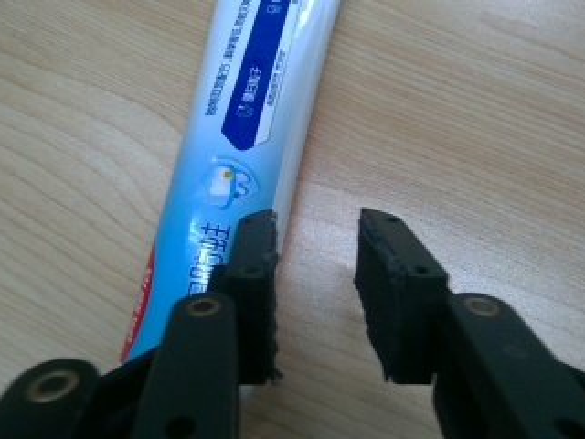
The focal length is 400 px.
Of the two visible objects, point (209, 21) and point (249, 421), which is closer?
point (249, 421)

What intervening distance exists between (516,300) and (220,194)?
101mm

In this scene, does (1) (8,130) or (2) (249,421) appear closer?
(2) (249,421)

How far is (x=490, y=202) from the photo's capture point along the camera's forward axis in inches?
5.55

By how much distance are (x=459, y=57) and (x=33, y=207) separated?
179mm

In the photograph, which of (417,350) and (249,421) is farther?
(249,421)

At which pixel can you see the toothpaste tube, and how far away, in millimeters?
[262, 110], 124 millimeters

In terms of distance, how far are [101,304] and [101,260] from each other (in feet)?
0.053

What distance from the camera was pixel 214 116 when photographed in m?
0.124

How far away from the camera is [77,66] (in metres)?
0.171

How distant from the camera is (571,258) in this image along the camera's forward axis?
0.133m

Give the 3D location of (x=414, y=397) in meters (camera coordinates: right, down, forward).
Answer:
(0.038, 0.056, 0.124)

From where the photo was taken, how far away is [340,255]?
0.139 metres

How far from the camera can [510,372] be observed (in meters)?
0.055

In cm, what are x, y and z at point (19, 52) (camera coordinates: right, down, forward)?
(-12.5, -7.6, 17.6)

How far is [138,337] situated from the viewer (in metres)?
0.088

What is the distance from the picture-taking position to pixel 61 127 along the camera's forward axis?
6.39 inches

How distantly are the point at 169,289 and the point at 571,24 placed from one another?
7.15 inches
